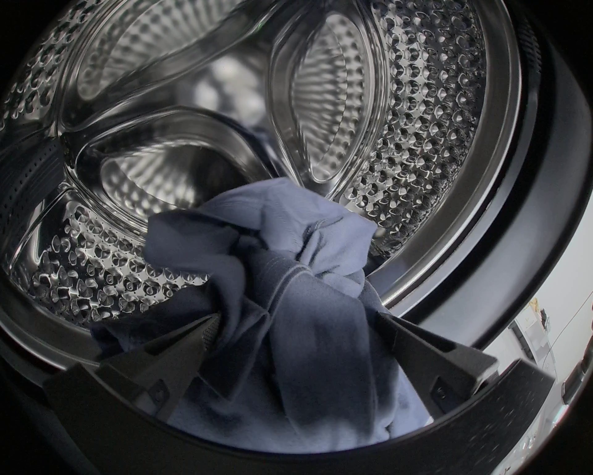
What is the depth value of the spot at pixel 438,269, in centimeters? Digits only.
20.0
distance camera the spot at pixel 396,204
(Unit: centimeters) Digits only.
24.3
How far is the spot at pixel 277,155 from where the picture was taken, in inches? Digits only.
8.6
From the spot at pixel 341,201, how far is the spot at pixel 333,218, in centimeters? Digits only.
20.9
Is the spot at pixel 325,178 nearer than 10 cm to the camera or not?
no
